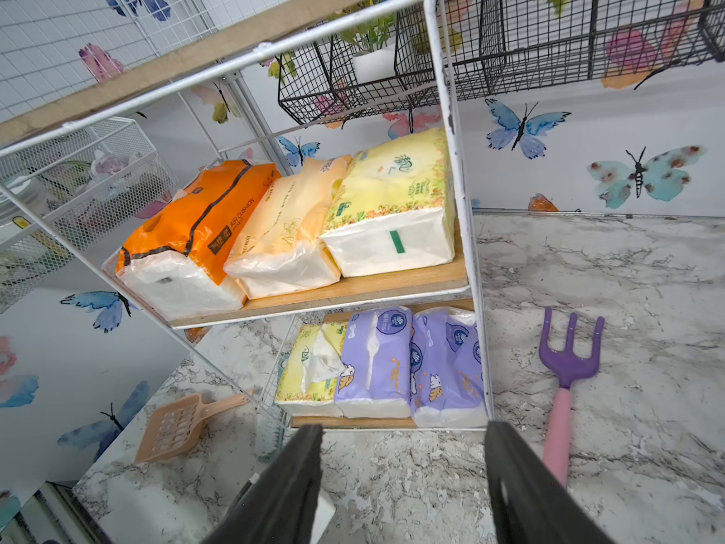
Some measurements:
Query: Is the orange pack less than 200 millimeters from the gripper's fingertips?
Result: No
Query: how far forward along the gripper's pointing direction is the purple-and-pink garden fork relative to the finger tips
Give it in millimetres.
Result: 241 millimeters
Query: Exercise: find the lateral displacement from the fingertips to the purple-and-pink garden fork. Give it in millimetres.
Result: Right 224 millimeters
